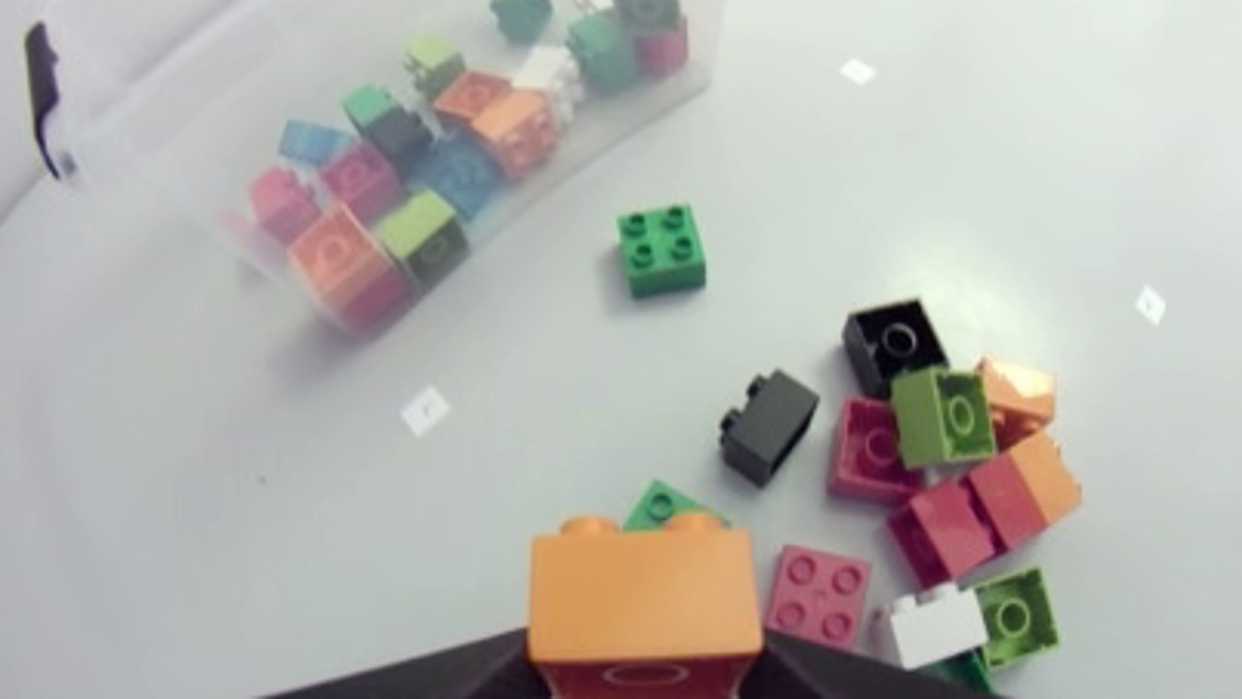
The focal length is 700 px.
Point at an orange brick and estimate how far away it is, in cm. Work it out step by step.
Location: (645, 608)
Edge pixels: (529, 617), (757, 605)
Size in pixels = sqrt((757 - 529)^2 + (617 - 605)^2) = 228 px
Physical size: about 3.2 cm
Distance from the camera = focal length * physical size / size in pixels = 700 * 3.2 / 228 = 9.8 cm
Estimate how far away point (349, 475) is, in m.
0.276
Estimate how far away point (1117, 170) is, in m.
0.294
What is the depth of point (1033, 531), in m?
0.214
